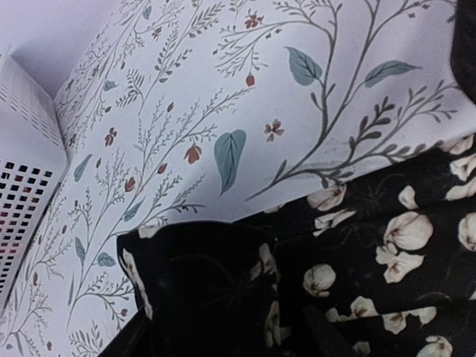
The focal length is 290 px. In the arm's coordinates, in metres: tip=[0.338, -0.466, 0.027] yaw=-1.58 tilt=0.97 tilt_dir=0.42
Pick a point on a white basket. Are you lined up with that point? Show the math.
White basket: pixel (14, 162)
Spot straight below the gripper: (230, 318)
Error right in the image ≈ -0.187 m
Error up in the image ≈ 0.094 m
Image right, in the arm's axes = (cos(yaw), sin(yaw)) = (cos(-1.58), sin(-1.58)) = (-0.009, -1.000)
Image up, in the arm's axes = (-sin(yaw), cos(yaw)) = (1.000, -0.009)
Move = error right * image right + error up * image up = -0.187 * (-0.009, -1.000) + 0.094 * (1.000, -0.009) = (0.096, 0.186) m
Target = tip + move = (0.338, -0.466) + (0.096, 0.186) = (0.434, -0.280) m
Distance to move = sqrt(0.096^2 + 0.186^2) = 0.209 m
Lined up (within 0.02 m)? 0.209 >= 0.02, so no
